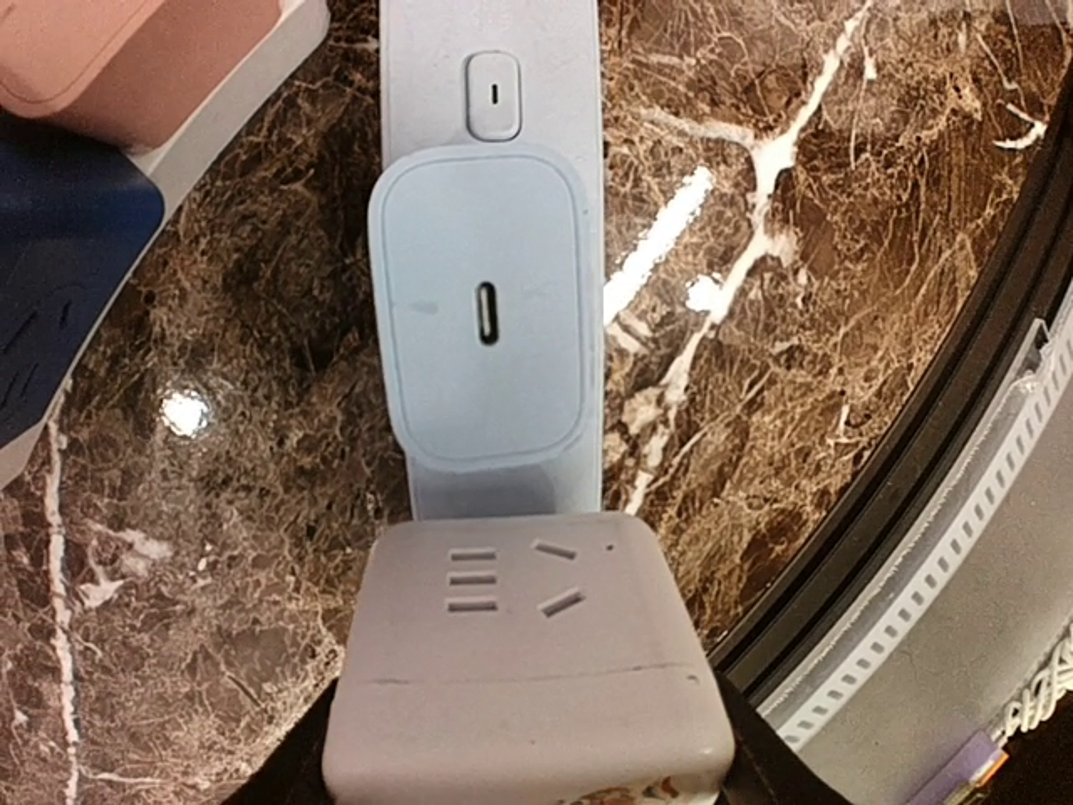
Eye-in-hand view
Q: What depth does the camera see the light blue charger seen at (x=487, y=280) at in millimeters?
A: About 72mm.
